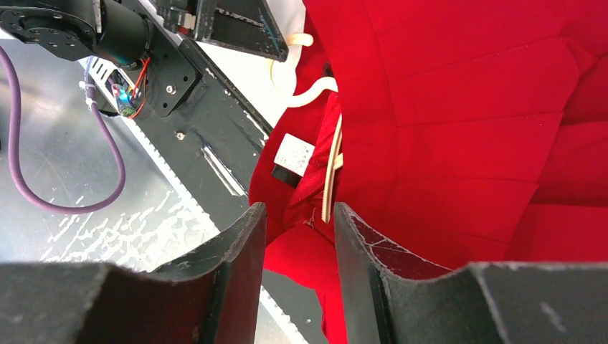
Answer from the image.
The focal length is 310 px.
If the robot picked up the white tag, it would carry it to the red garment at 472,77 by moving it to the right in the frame.
Vertical direction of the white tag from the red garment at 472,77 in the frame: down
